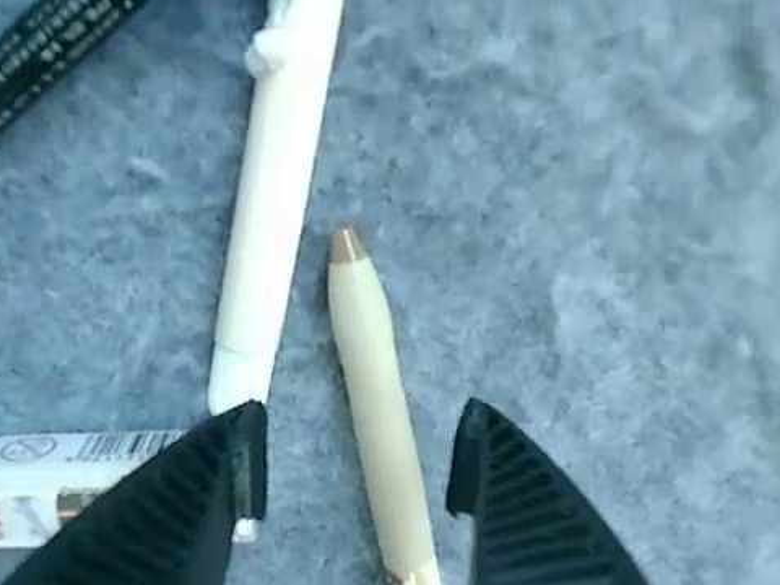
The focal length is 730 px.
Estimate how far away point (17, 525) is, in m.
0.132
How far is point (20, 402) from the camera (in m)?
0.142
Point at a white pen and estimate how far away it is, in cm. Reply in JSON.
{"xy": [291, 51], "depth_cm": 12.0}
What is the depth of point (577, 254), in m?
0.138
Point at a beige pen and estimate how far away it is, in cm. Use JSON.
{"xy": [359, 314], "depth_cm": 13.4}
